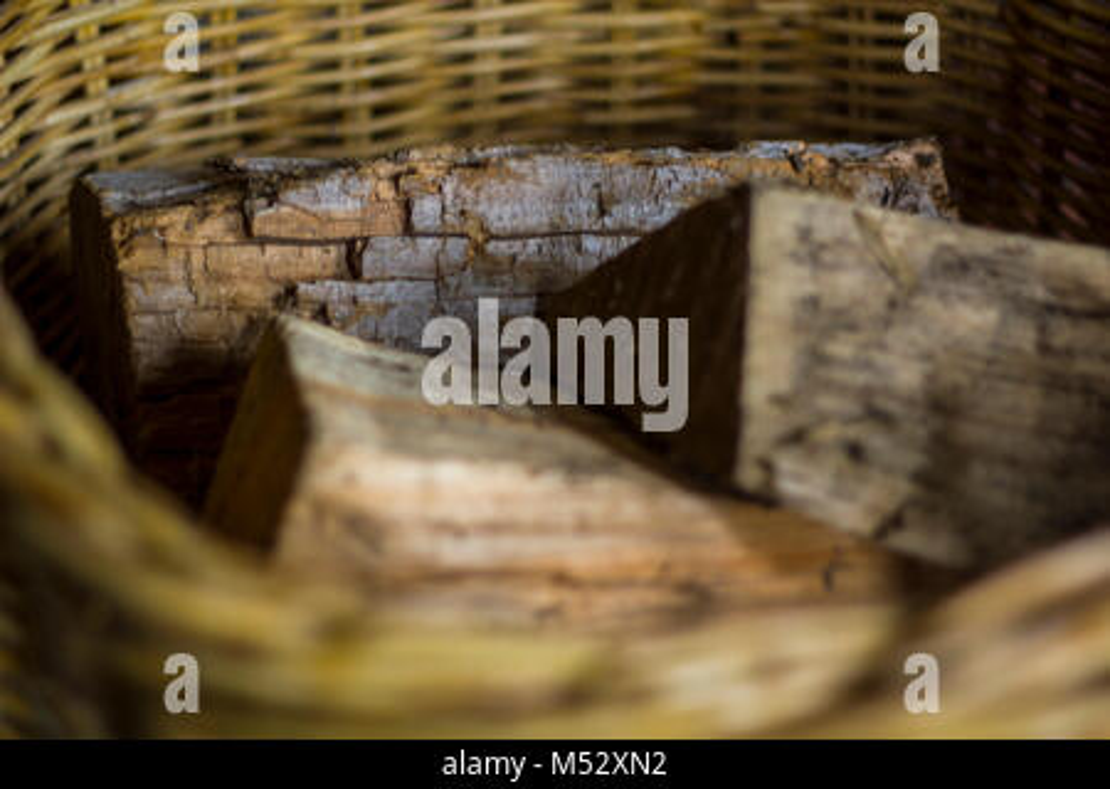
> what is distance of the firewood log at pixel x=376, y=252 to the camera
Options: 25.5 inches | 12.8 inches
25.5 inches
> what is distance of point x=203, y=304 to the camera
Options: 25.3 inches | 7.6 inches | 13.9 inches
25.3 inches
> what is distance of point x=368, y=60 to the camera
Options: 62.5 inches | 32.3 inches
32.3 inches
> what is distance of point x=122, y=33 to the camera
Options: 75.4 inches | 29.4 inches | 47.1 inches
29.4 inches
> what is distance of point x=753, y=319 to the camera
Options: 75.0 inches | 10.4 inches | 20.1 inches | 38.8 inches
20.1 inches
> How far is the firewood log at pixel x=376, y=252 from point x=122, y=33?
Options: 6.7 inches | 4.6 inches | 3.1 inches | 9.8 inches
6.7 inches
